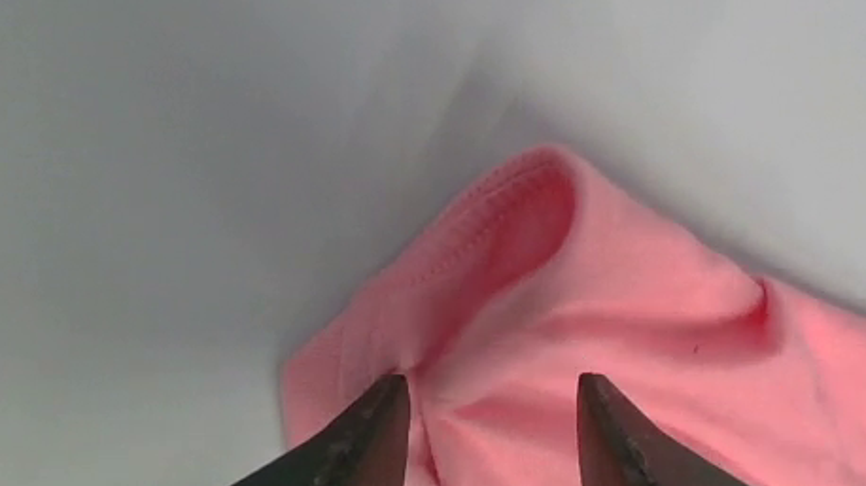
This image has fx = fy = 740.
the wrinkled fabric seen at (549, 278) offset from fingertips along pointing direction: 2.5 cm
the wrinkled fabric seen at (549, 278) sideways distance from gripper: Right: 1.3 cm
